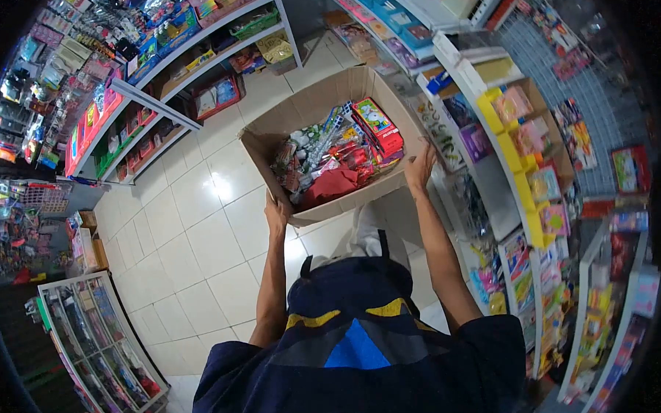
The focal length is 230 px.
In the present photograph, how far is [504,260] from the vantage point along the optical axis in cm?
89.6

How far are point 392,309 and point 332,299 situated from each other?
4.50 inches

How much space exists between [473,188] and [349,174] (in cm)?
83.0

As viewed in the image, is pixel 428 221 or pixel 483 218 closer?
pixel 428 221

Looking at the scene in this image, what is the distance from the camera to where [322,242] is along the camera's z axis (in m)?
1.362

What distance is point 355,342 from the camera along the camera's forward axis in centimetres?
25.4

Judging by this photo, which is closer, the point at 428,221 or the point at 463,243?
the point at 428,221

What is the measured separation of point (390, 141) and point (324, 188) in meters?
0.280

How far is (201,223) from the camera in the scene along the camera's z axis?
4.703ft

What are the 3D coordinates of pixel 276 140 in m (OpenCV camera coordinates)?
(-0.202, -0.253, 0.816)

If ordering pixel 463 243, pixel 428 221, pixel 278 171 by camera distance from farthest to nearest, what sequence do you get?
pixel 463 243 → pixel 278 171 → pixel 428 221

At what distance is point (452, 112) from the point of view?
0.868m

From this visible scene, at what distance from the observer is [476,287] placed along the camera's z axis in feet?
3.747

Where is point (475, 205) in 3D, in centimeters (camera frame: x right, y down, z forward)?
(83.0, -0.9, 110.2)

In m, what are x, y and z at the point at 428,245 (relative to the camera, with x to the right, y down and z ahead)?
(0.212, 0.082, 0.452)

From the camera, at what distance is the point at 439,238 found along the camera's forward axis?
43.3 centimetres

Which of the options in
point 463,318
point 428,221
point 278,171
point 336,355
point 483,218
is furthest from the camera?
point 483,218

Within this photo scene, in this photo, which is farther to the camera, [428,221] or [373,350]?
[428,221]

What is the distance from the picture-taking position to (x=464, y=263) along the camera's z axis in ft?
4.209

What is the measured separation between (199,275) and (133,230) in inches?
33.09

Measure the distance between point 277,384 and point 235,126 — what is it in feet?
5.201

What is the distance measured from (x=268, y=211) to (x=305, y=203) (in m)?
0.167

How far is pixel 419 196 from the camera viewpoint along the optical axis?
51.7 centimetres
